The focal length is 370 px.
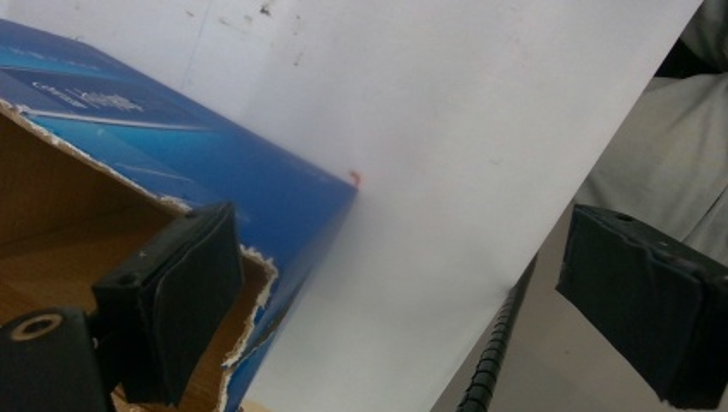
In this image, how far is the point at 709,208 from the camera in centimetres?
35.6

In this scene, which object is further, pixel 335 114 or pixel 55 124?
pixel 335 114

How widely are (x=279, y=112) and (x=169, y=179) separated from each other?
15.2cm

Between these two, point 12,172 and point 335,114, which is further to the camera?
point 335,114

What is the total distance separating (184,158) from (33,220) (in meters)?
0.12

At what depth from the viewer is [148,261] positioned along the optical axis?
0.217 feet

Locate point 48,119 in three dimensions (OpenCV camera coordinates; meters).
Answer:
(-0.114, -0.032, 0.134)

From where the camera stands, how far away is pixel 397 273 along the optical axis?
0.29 m

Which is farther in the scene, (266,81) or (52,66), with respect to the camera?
(266,81)

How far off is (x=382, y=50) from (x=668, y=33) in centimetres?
18.5

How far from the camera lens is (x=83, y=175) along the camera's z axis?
0.741ft

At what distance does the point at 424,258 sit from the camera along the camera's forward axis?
28.8cm

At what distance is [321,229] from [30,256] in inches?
6.22

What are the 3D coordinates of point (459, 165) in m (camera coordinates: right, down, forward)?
(0.069, -0.030, 0.271)

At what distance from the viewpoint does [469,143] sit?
26.7 centimetres

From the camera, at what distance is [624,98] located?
248 mm

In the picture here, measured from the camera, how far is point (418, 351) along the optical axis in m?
0.30

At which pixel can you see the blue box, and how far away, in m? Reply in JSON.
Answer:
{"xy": [196, 182], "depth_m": 0.148}
